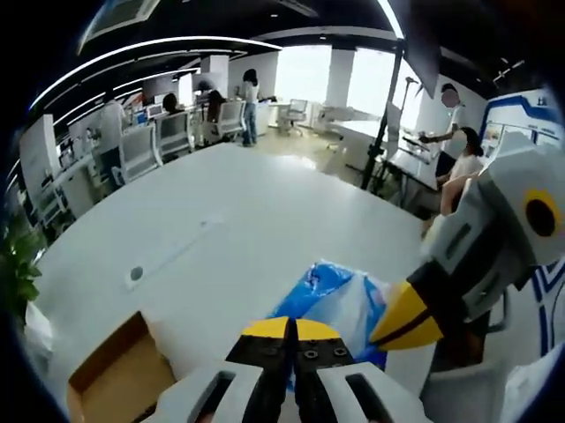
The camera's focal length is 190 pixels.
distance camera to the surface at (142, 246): 0.365 m
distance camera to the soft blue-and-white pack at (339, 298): 0.136 m
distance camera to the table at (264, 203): 0.528 m
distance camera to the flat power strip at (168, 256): 0.358 m
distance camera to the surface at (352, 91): 3.175 m
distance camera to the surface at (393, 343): 0.096 m
